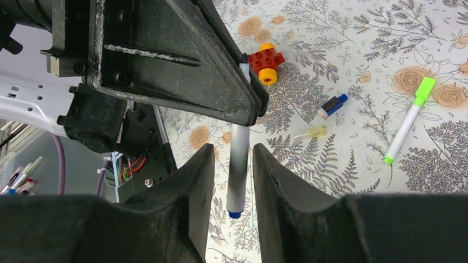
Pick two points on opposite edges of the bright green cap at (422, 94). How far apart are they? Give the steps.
True size ≈ 3.3 cm
Opposite edges: (417, 105), (430, 78)
Size in pixels = √((430 - 417)² + (105 - 78)²) = 30 px
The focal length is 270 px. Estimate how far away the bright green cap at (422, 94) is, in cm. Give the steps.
Distance from the camera = focal length × true size / size in pixels = 270 × 3.3 / 30 = 29.7 cm
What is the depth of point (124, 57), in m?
0.141
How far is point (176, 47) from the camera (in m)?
0.133
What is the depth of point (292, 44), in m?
0.427
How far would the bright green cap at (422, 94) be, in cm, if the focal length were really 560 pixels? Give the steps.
Distance from the camera = focal length × true size / size in pixels = 560 × 3.3 / 30 = 61.6 cm
